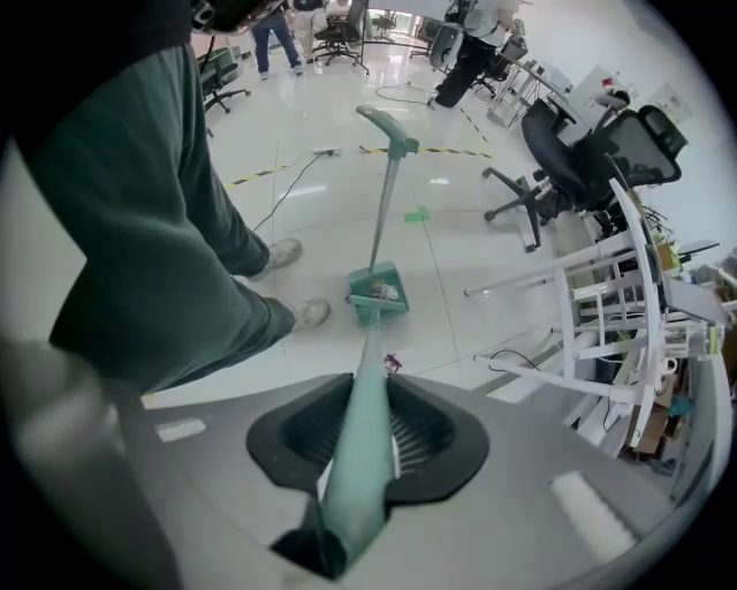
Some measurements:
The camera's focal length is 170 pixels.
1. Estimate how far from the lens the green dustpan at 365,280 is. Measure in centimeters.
75.9 cm.
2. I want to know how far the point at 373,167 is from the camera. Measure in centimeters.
95.8 cm.
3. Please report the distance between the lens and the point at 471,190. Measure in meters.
0.996 m.
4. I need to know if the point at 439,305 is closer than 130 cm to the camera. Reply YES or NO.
YES.
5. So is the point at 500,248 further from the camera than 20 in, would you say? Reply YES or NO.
YES.
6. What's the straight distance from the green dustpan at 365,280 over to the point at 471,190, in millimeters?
986 mm.
